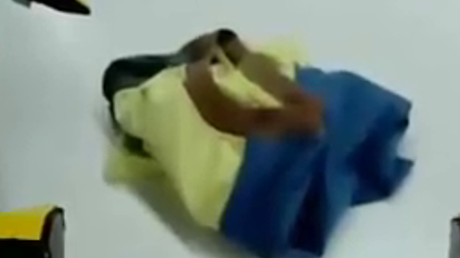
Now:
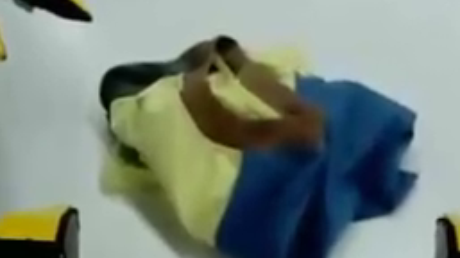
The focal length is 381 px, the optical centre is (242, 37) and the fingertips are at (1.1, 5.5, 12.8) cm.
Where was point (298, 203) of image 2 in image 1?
[300, 188]
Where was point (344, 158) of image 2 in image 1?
[343, 145]
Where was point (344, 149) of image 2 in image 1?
[342, 137]
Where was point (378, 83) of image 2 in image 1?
[373, 73]
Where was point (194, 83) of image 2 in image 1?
[196, 73]
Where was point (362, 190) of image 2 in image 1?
[360, 176]
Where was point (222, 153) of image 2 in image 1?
[226, 140]
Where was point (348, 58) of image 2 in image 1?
[343, 50]
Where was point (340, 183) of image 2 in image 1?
[340, 169]
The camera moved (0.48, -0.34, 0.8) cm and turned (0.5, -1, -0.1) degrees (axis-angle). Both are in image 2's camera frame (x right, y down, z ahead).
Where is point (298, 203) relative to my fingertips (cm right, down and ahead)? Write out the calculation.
In image 1: (300, 188)
Lens distortion: too large to triangulate
Depth ≈ 17.6 cm
Right of the camera ≈ 2.8 cm
Down from the camera ≈ 8.3 cm
From the fingertips = (right, down, depth) − fingertips = (2.8, 8.3, 17.6) − (1.1, 5.5, 12.8) = (1.7, 2.8, 4.8) cm
Would closing now pinch that exact spot? no
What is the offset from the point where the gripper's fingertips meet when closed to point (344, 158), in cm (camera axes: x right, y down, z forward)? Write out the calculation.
In image 1: (343, 145)
Lens distortion: too large to triangulate
Depth ≈ 20.6 cm
Right of the camera ≈ 5.9 cm
Down from the camera ≈ 7.0 cm
From the fingertips = (right, down, depth) − fingertips = (5.9, 7.0, 20.6) − (1.1, 5.5, 12.8) = (4.8, 1.5, 7.8) cm
Would closing now pinch that exact spot? no
